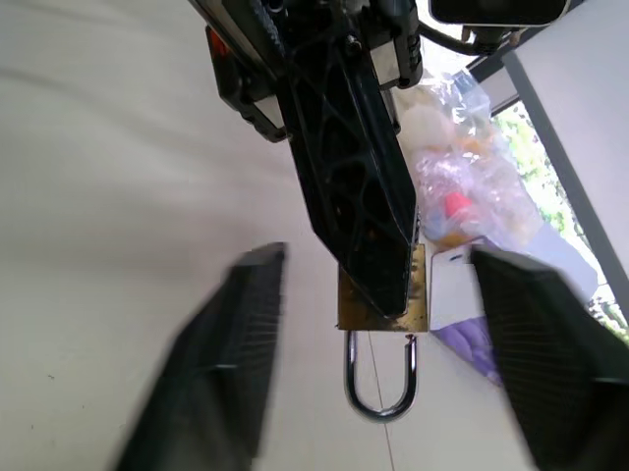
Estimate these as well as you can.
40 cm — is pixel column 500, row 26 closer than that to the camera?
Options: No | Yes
Yes
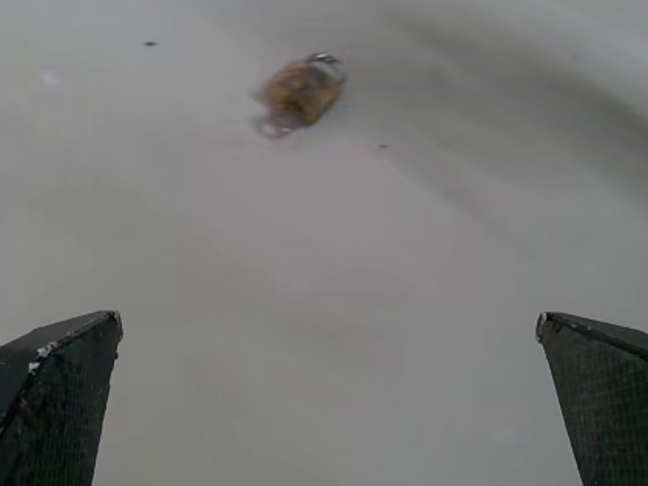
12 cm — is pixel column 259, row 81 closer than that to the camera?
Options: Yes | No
No
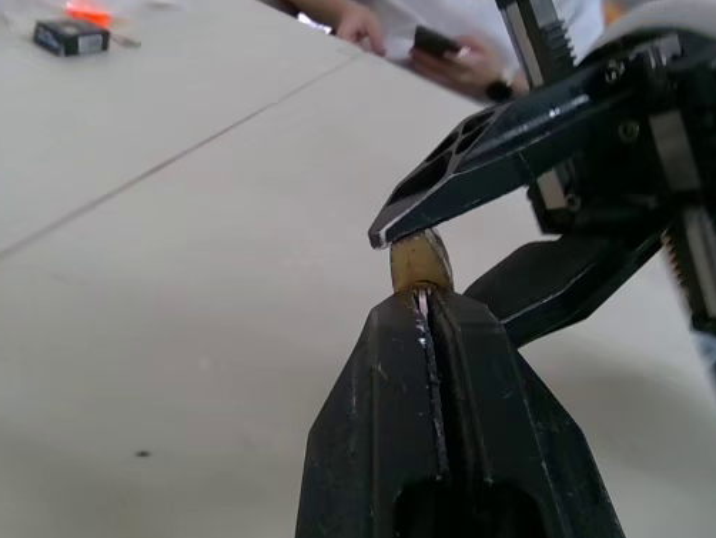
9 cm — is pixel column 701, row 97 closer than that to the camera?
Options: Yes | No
No
